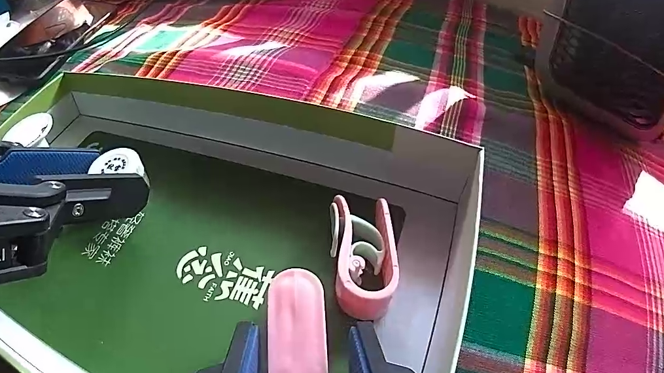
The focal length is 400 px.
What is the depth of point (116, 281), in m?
0.157
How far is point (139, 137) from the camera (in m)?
0.215
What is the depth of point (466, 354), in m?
0.137
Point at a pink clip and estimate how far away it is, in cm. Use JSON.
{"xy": [373, 247], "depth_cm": 14.7}
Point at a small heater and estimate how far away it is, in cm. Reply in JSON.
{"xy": [631, 88], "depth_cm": 19.0}
